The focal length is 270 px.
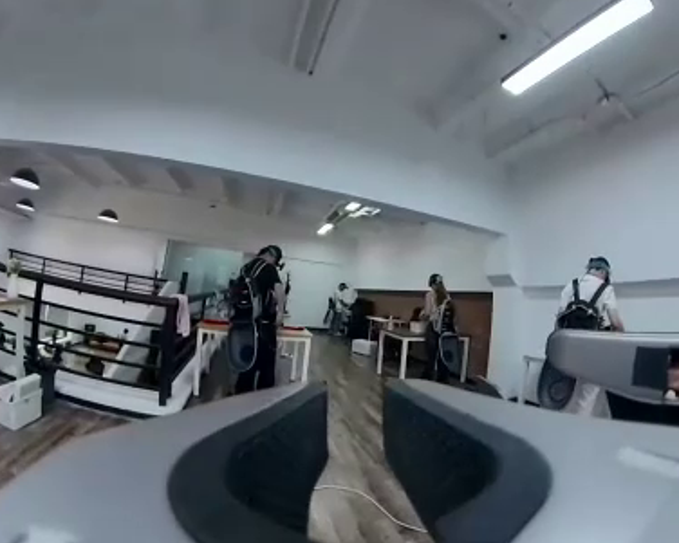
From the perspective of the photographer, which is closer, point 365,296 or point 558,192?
point 558,192

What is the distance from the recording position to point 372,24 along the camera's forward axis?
1.920 meters

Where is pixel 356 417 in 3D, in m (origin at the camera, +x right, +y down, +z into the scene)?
(0.163, 1.523, 2.667)

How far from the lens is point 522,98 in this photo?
7.556 ft

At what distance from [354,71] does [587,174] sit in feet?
9.705

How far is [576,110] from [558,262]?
1809mm

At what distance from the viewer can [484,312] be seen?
12.781 ft

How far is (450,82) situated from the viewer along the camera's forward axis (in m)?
2.443

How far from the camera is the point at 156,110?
205.7 centimetres

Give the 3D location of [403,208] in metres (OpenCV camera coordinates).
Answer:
(0.682, -0.675, 2.796)

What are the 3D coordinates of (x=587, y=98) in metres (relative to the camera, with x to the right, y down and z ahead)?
(2.660, -1.831, 1.915)

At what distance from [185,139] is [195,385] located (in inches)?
95.07

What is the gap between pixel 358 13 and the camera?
1.770 metres

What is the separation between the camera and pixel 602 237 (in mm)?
2178

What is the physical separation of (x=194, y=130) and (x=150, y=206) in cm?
472.8

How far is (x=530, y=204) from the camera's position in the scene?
3080 millimetres

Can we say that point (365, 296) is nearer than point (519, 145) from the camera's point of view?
No

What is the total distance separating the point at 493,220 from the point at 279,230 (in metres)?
4.878

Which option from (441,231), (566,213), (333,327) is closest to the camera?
(566,213)

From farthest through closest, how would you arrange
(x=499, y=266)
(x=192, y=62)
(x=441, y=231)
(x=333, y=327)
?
(x=333, y=327) > (x=441, y=231) > (x=499, y=266) > (x=192, y=62)

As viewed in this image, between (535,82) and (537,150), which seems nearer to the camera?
(535,82)

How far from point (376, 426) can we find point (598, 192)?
3476 mm

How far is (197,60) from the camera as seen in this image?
2.158 m
